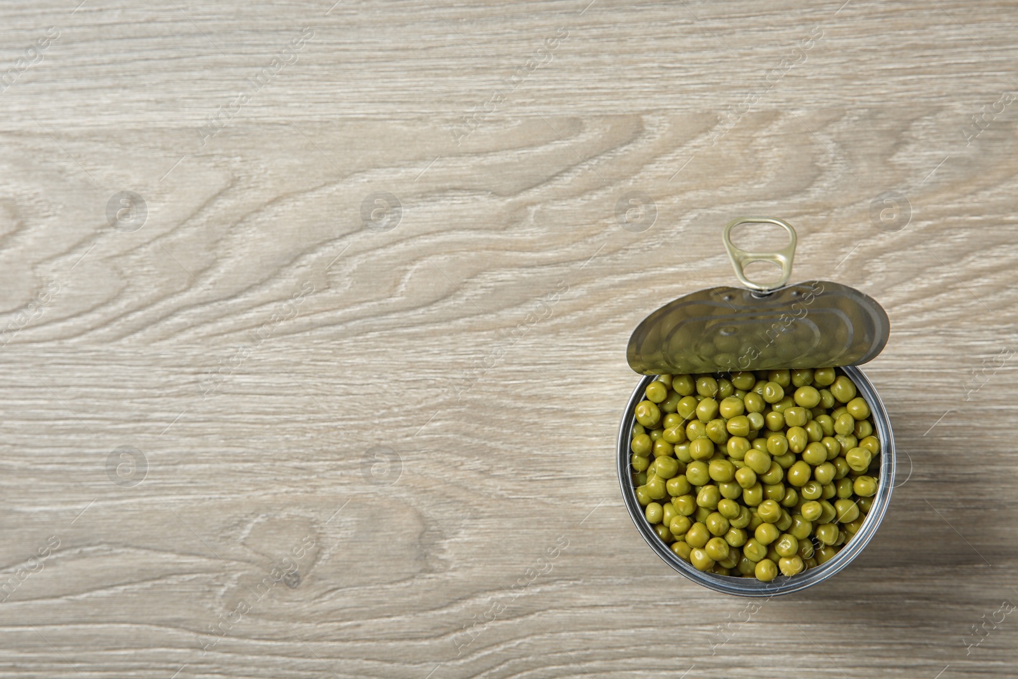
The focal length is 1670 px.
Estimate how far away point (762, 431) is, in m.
0.457
